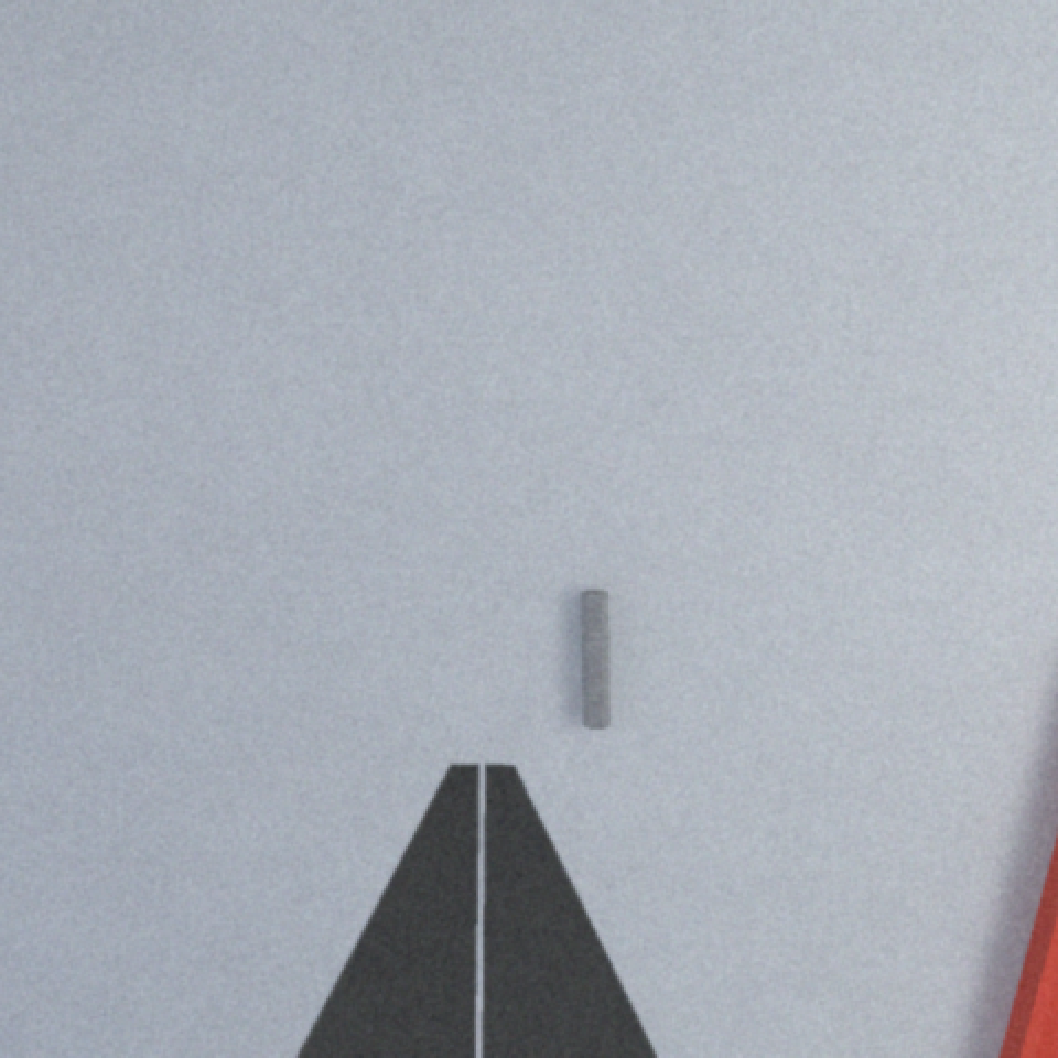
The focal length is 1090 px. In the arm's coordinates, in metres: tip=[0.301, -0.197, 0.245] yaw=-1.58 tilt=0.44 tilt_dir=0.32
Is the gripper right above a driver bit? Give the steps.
Driver bit: at (596, 660)
Spot straight below the gripper: (568, 616)
Offset right in the picture ≈ 0.009 m
Offset up in the picture ≈ -0.011 m
Picture right, in the arm's axes = (cos(yaw), sin(yaw)) = (cos(-1.58), sin(-1.58)) = (-0.009, -1.000)
Picture up, in the arm's axes = (-sin(yaw), cos(yaw)) = (1.000, -0.009)
Move = offset right × picture right + offset up × picture up = 0.009 × (-0.009, -1.000) + (-0.011) × (1.000, -0.009) = (-0.011, -0.009) m
Target = tip + move = (0.301, -0.197) + (-0.011, -0.009) = (0.290, -0.206) m
Length of the move = √((-0.011)² + (-0.009)²) = 0.014 m
Lined up (within 0.02 m)? 0.014 < 0.02, so yes
